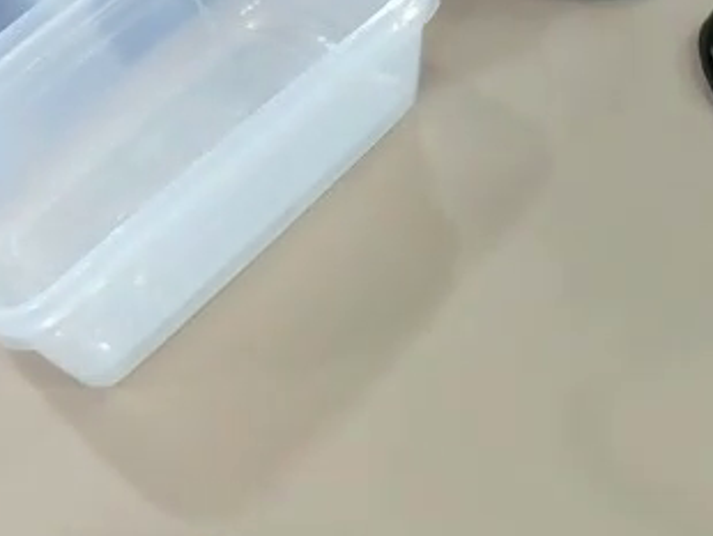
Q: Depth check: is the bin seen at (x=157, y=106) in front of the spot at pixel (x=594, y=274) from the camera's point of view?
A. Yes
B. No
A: B. No
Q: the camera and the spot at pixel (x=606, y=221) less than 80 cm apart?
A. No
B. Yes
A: B. Yes
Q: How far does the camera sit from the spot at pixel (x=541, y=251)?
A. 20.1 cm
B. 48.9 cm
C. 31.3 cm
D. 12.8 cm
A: B. 48.9 cm
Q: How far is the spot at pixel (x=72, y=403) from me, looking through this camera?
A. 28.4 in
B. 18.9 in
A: B. 18.9 in
